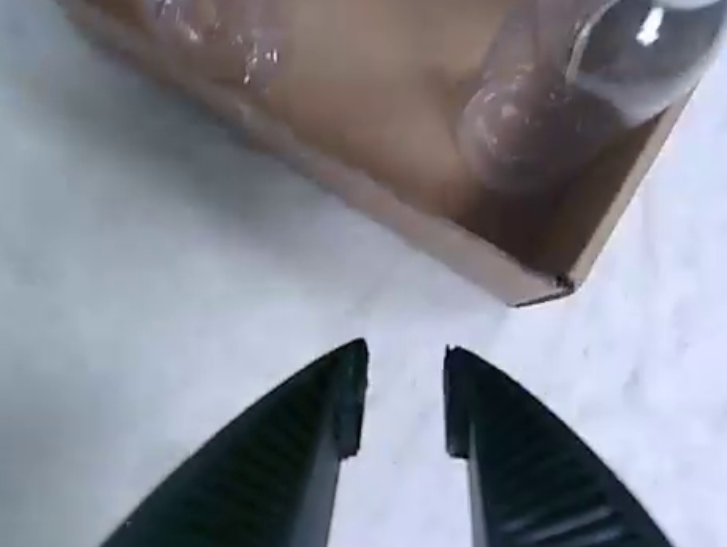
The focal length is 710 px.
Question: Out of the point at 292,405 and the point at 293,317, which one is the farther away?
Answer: point at 293,317

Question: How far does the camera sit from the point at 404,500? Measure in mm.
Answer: 215

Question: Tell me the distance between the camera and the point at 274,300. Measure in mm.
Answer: 226

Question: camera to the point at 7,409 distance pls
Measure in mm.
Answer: 216

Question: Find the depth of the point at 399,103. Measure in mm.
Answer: 239

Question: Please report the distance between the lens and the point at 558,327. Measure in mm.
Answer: 226

